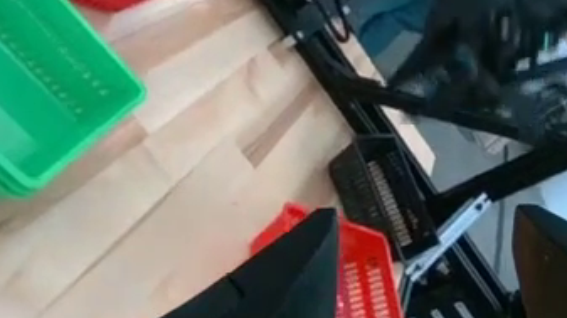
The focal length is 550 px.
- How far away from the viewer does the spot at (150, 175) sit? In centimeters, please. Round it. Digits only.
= 45
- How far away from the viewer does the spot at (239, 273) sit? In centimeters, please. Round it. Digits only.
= 8
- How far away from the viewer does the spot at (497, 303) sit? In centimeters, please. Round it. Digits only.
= 81
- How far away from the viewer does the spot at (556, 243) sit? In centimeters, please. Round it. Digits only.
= 8
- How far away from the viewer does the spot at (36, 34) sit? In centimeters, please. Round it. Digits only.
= 38
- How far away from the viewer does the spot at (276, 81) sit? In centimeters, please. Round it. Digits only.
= 65
